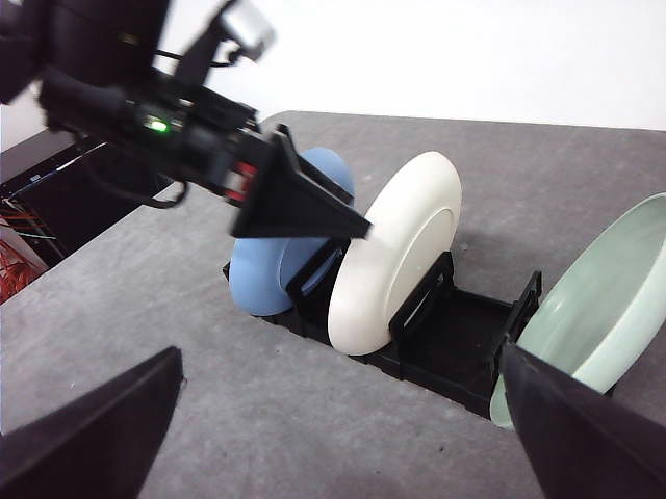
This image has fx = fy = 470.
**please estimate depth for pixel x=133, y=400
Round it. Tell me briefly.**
Approximately 0.10 metres.

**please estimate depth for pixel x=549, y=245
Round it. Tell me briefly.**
Approximately 0.53 metres.

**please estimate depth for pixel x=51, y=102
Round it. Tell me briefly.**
Approximately 0.28 metres.

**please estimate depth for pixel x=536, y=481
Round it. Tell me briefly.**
Approximately 0.35 metres.

